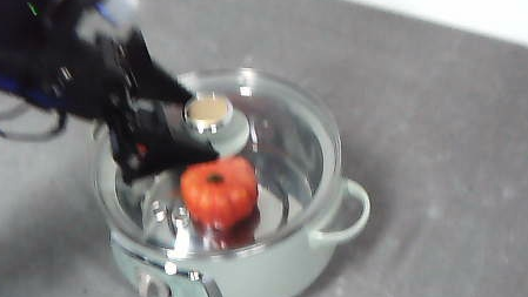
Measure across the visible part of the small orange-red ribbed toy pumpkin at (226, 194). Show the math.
Actual size ≈ 7.5 cm
Endpoints: (184, 204), (256, 187)
Apparent size = √((256 - 184)² + (204 - 187)²) = 74 px
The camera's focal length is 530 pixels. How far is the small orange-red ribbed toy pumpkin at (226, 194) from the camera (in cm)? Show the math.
Depth = focal length · actual size / apparent size = 530 · 7.5 / 74 = 53.7 cm
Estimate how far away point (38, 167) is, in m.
0.705
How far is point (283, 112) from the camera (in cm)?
54.9
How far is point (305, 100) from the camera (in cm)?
53.8
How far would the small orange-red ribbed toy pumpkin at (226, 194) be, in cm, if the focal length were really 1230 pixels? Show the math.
Depth = focal length · actual size / apparent size = 1230 · 7.5 / 74 = 124.7 cm
